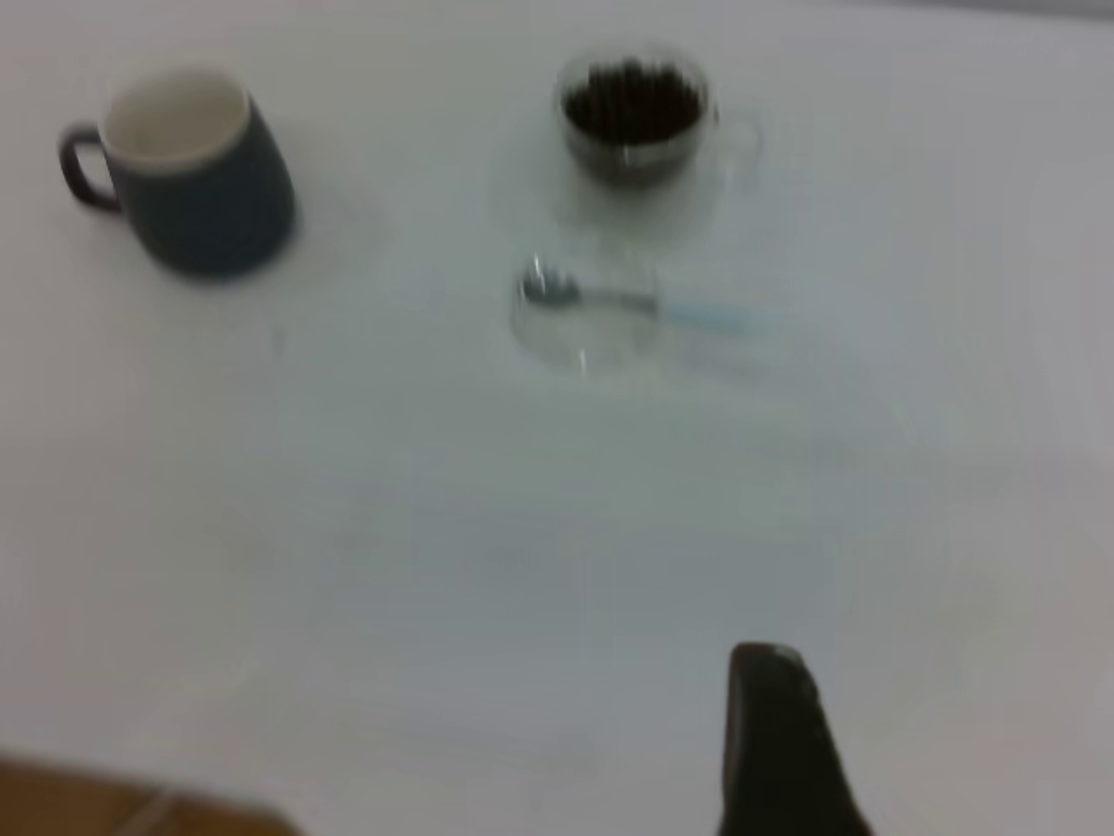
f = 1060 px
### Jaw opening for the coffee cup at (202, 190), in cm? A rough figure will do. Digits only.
9

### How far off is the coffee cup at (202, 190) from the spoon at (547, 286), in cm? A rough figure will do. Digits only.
19

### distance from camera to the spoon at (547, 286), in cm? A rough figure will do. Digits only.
60

